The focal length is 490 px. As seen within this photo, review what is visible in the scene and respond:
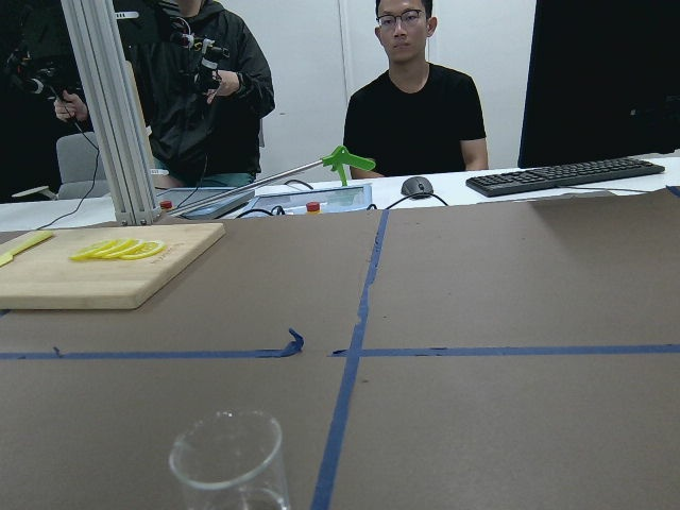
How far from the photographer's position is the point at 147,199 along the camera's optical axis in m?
0.778

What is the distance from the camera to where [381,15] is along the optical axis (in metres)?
1.573

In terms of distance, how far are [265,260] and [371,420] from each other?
1.059 ft

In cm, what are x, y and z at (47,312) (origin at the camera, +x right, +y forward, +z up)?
(-31.4, 52.5, -6.4)

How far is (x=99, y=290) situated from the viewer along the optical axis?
0.523m

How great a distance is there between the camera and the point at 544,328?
400mm

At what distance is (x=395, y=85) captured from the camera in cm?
168.6

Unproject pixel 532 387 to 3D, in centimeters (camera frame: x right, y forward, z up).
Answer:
(13.0, 33.3, -9.1)

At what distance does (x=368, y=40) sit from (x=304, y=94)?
416 mm

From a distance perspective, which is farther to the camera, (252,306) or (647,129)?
(647,129)

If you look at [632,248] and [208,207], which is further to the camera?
[208,207]

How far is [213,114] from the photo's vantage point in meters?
1.732

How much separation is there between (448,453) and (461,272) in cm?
26.0

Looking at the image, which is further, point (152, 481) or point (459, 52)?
point (459, 52)

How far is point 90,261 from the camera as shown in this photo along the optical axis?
60.9 centimetres

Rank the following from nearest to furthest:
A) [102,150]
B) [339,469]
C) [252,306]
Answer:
1. [339,469]
2. [252,306]
3. [102,150]

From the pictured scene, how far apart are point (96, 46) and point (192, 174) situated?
3.621ft

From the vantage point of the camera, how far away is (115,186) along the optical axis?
2.537ft

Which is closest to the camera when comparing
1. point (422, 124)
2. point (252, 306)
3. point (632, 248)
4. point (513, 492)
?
point (513, 492)

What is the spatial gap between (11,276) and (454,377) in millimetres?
537

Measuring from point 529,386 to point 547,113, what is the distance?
537 mm

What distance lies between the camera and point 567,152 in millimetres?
774

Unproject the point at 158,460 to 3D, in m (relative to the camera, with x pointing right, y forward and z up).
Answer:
(-0.112, 0.303, -0.128)
